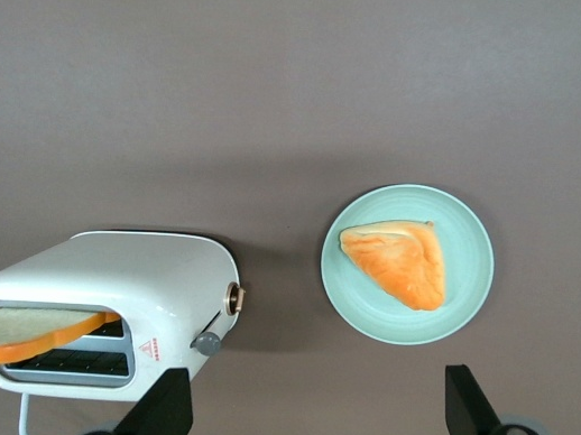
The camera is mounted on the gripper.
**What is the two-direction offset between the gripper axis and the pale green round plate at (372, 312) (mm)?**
right: 37 / down: 116

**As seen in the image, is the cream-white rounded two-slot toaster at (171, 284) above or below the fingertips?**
Above.

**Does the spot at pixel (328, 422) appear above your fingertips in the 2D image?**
No.

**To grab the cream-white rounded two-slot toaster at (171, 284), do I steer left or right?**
left

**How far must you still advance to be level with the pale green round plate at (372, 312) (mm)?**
372

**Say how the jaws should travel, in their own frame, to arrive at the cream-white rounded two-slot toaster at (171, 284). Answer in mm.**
left: 163 / down: 46 / forward: 253

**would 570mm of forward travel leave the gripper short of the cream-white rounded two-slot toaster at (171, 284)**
No.

